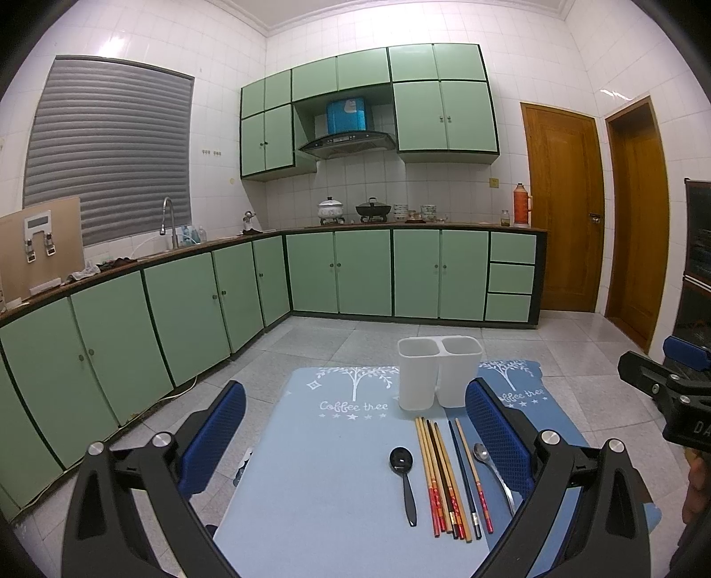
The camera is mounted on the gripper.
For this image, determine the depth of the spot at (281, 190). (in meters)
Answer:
2.694 meters
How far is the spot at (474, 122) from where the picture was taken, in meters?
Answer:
1.572 meters
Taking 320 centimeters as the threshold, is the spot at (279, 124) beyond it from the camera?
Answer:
no
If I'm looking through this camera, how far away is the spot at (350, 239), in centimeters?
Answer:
208.9 centimeters
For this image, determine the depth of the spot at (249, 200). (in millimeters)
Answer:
2504 millimeters
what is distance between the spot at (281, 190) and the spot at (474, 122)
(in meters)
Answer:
2.036 meters
